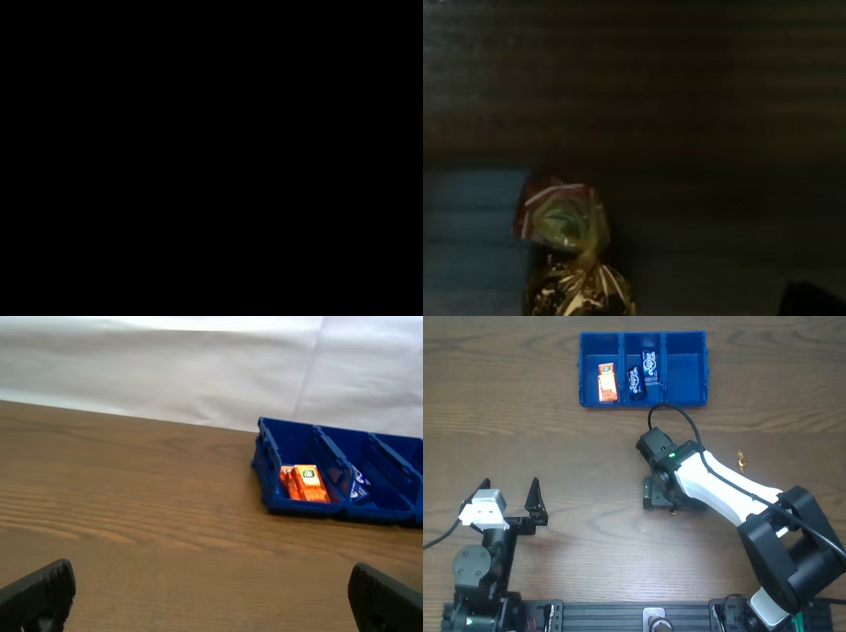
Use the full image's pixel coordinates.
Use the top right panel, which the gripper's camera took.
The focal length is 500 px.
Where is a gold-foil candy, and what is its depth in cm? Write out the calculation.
Position in the image: (575, 309)
Opposite edges: (526, 291), (627, 282)
Size in pixels = sqrt((627 - 526)^2 + (291 - 282)^2) = 101 px
Real size: about 2.0 cm
Distance from the camera = focal length * real size / size in pixels = 500 * 2.0 / 101 = 9.9 cm
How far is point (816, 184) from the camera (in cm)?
9.8
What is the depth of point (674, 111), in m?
0.090
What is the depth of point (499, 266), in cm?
10.4
